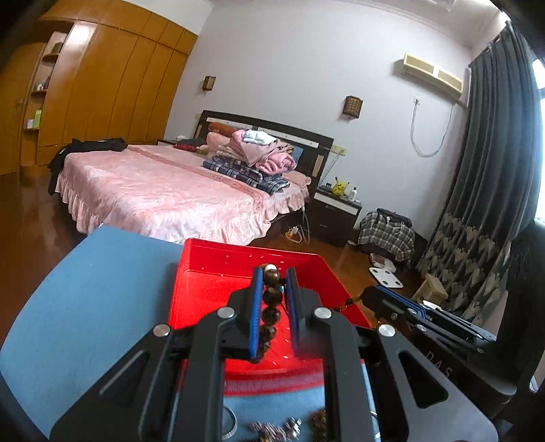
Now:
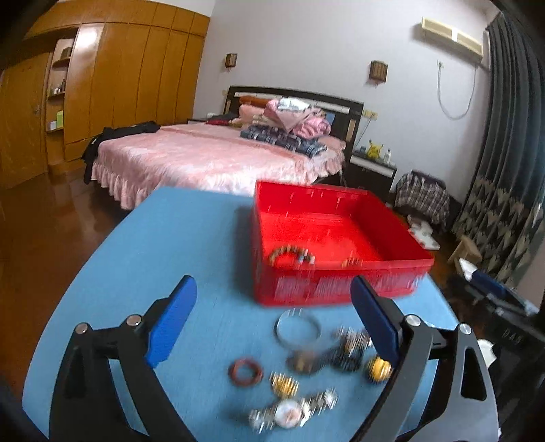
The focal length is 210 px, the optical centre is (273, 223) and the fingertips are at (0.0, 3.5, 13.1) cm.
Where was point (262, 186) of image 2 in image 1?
[193, 247]
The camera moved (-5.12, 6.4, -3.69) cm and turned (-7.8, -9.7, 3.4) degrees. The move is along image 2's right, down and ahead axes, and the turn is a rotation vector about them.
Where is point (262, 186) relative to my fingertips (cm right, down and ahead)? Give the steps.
Match in image 1: (193, 247)
Lens distortion: small
Corrected for the turn = (193, 247) rotated by (7.8, 9.7, -3.4) degrees = (233, 221)
Disparity in y = 221 − 186 = 35 px
Pixels from centre = 221 − 223 = -2 px
Depth = (focal length × move down − pixels from centre × move ahead) / disparity = (210 × 6.4 − (-2) × (-3.69)) / 35 = (1344 − 7.38) / 35 = 1336.62 / 35 = 38.2 cm
Right of the camera = (x − centre x) × depth / focal length = (262 − 273) × 38.2 / 210 = -2.0 cm
Down from the camera = (y − centre y) × depth / focal length = (186 − 223) × 38.2 / 210 = -6.7 cm
From the fingertips = (right, down, depth) − fingertips = (-2.0, -6.7, 38.2) − (0.0, 3.5, 13.1) = (-2.0, -10.2, 25.1) cm
If I closed now, would that point be between the fingertips? no
